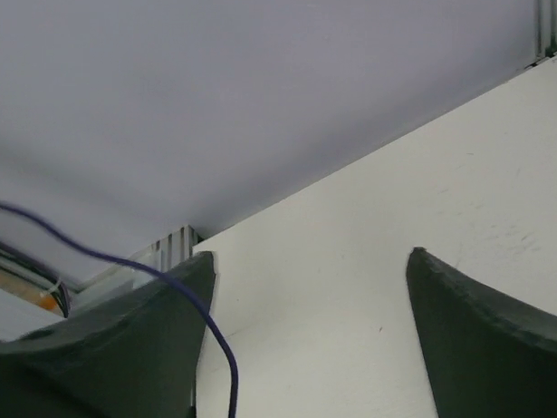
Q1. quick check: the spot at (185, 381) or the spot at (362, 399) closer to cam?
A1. spot at (185, 381)

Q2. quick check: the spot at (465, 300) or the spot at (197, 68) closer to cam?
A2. spot at (465, 300)

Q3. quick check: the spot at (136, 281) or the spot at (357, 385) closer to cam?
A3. spot at (357, 385)

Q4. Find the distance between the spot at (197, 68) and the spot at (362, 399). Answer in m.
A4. 0.490

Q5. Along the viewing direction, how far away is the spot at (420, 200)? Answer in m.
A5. 0.551

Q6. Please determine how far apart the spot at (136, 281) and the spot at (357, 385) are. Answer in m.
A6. 0.487

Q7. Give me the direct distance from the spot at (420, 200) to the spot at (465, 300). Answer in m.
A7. 0.491

